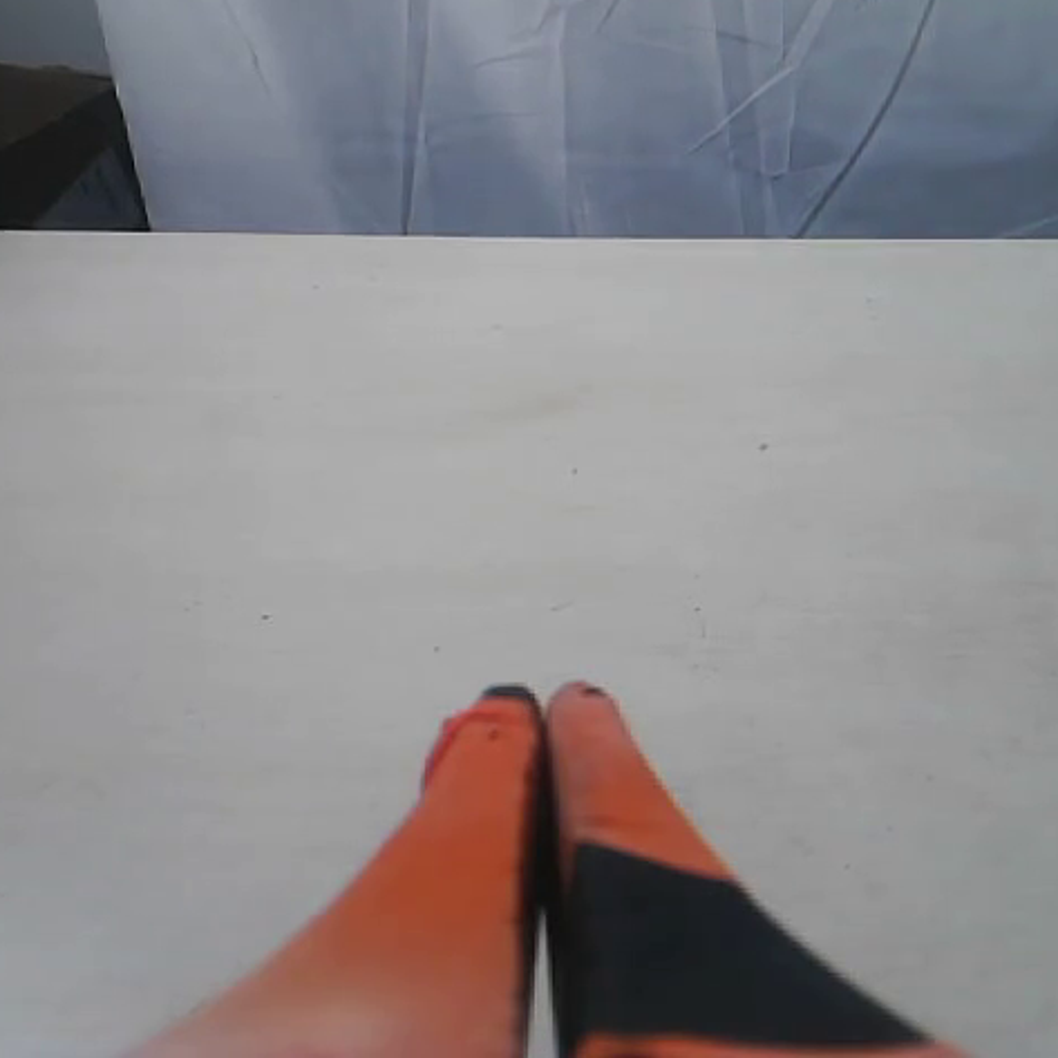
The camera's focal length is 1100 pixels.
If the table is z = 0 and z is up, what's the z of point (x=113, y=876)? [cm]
0.0 cm

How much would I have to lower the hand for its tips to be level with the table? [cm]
17.2 cm

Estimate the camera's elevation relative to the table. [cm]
26.6 cm

